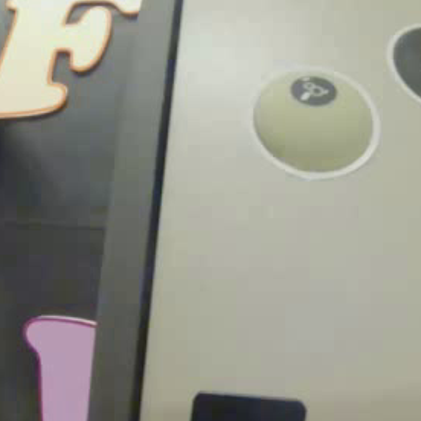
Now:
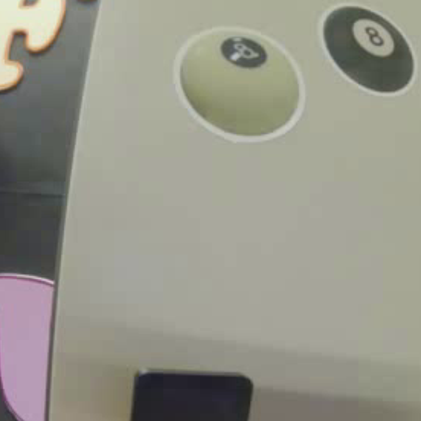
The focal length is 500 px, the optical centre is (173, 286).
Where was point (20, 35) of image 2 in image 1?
[64, 55]
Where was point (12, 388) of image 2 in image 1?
out of view
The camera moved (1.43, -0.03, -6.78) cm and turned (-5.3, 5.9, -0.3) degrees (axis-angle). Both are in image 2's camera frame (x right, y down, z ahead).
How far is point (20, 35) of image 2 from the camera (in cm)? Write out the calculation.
Same point in image 1: (64, 55)
Lens distortion: too large to triangulate
Depth by eye ≈ 72.8 cm
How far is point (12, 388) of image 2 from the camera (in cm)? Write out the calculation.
Same point in image 1: out of view, so can't triangulate
Depth by eye ≈ 72.4 cm
